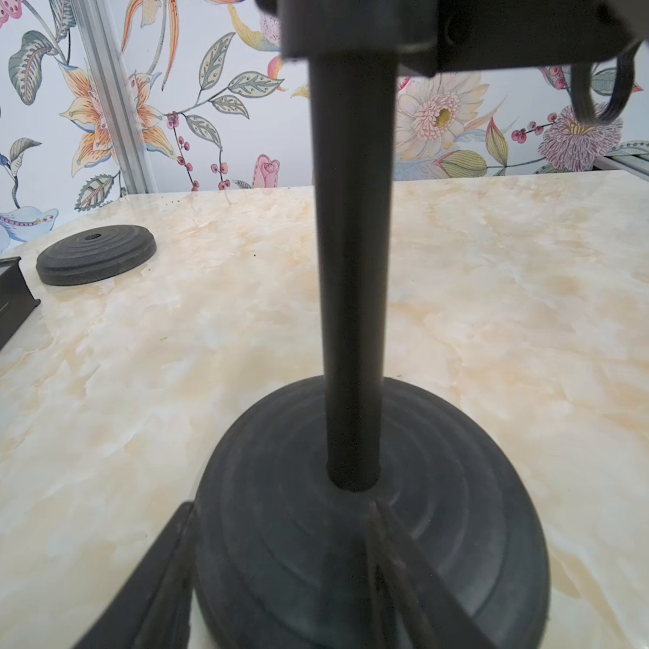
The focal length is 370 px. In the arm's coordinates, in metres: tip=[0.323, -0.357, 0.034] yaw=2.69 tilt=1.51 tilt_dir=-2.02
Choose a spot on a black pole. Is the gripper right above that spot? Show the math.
Black pole: pixel (352, 79)
Spot straight below the gripper: (289, 546)
Error right in the picture ≈ 0.022 m
Error up in the picture ≈ 0.010 m
Picture right, in the arm's axes = (cos(yaw), sin(yaw)) = (cos(2.69), sin(2.69)) = (-0.900, 0.436)
Picture up, in the arm's axes = (-sin(yaw), cos(yaw)) = (-0.436, -0.900)
Move = error right × picture right + error up × picture up = 0.022 × (-0.900, 0.436) + 0.010 × (-0.436, -0.900) = (-0.024, 0.001) m
Target = tip + move = (0.323, -0.357) + (-0.024, 0.001) = (0.299, -0.356) m
Length of the move = √((-0.024)² + 0.001²) = 0.024 m
Lined up (within 0.02 m)? 0.024 ≥ 0.02, so no
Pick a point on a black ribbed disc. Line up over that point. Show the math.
Black ribbed disc: pixel (100, 253)
Spot straight below the gripper: (289, 546)
Error right in the picture ≈ -0.170 m
Error up in the picture ≈ 0.262 m
Picture right, in the arm's axes = (cos(yaw), sin(yaw)) = (cos(2.69), sin(2.69)) = (-0.900, 0.436)
Picture up, in the arm's axes = (-sin(yaw), cos(yaw)) = (-0.436, -0.900)
Move = error right × picture right + error up × picture up = -0.170 × (-0.900, 0.436) + 0.262 × (-0.436, -0.900) = (0.039, -0.310) m
Target = tip + move = (0.323, -0.357) + (0.039, -0.310) = (0.362, -0.667) m
Length of the move = √(0.039² + (-0.310)²) = 0.312 m
Lined up already (within 0.02 m)? 0.312 ≥ 0.02, so no
